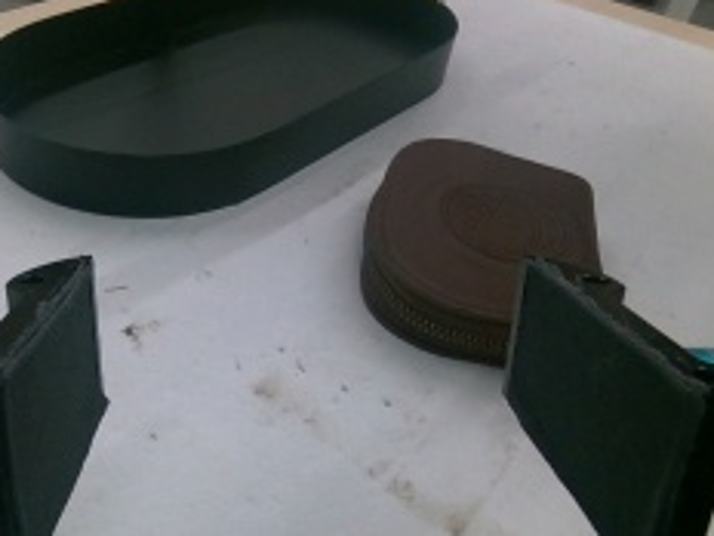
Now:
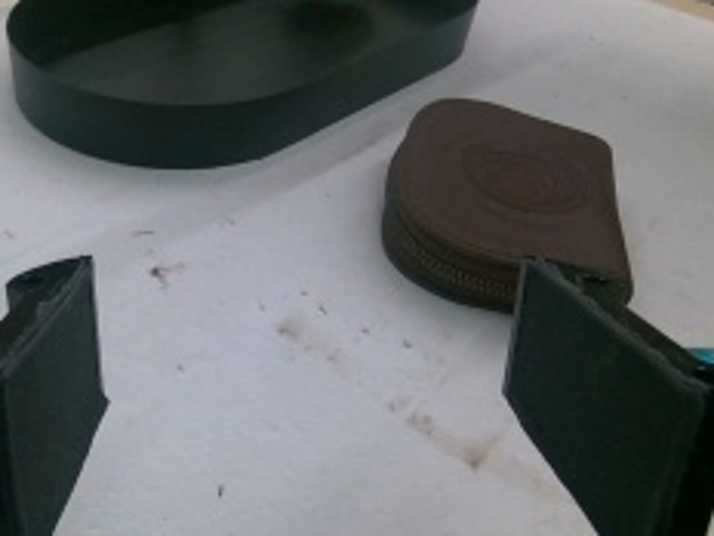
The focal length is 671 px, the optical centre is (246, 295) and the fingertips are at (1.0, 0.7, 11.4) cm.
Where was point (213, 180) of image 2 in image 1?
[189, 228]
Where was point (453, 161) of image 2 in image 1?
[432, 205]
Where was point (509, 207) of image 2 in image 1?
[488, 256]
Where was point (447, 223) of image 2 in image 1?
[425, 275]
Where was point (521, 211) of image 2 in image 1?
[499, 259]
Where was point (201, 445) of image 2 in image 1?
[174, 521]
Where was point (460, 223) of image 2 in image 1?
[439, 274]
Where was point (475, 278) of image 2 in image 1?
[455, 331]
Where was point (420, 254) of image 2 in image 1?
[398, 305]
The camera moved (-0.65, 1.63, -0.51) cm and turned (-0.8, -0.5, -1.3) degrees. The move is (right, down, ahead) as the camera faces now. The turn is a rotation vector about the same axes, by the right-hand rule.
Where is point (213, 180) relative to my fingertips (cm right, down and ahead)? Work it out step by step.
Same point in image 1: (189, 228)
Lens distortion: small
With the camera's turn undone = (189, 228) rotated by (0.8, 0.5, 1.3) degrees = (196, 217)
Shift in y = 217 - 180 = 37 px
Pixels from centre = 217 - 295 = -78 px
Depth = (focal length * move down - pixels from centre * move ahead) / shift = (671 * 1.63 - (-78) * (-0.51)) / 37 = (1093.73 - 39.78) / 37 = 1053.95 / 37 = 28.5 cm
Right of the camera = (x - centre x) * depth / focal length = (213 - 246) * 28.5 / 671 = -1.4 cm
Down from the camera = (y - centre y) * depth / focal length = (180 - 295) * 28.5 / 671 = -4.9 cm
Offset = (right, down, depth) - fingertips = (-1.4, -4.9, 28.5) - (1.0, 0.7, 11.4) = (-2.4, -5.6, 17.1) cm
If I closed now, would that point be between the fingertips? no
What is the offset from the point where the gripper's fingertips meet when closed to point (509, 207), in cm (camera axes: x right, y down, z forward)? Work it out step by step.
Same point in image 1: (488, 256)
Lens distortion: small
With the camera's turn undone = (488, 256) rotated by (0.8, 0.5, 1.3) degrees = (496, 252)
Shift in y = 252 - 207 = 45 px
Pixels from centre = 252 - 295 = -43 px
Depth = (focal length * move down - pixels from centre * move ahead) / shift = (671 * 1.63 - (-43) * (-0.51)) / 45 = (1093.73 - 21.93) / 45 = 1071.8 / 45 = 23.8 cm
Right of the camera = (x - centre x) * depth / focal length = (509 - 246) * 23.8 / 671 = 9.3 cm
Down from the camera = (y - centre y) * depth / focal length = (207 - 295) * 23.8 / 671 = -3.1 cm
Offset = (right, down, depth) - fingertips = (9.3, -3.1, 23.8) - (1.0, 0.7, 11.4) = (8.3, -3.8, 12.4) cm
If I closed now, would that point be between the fingertips? no
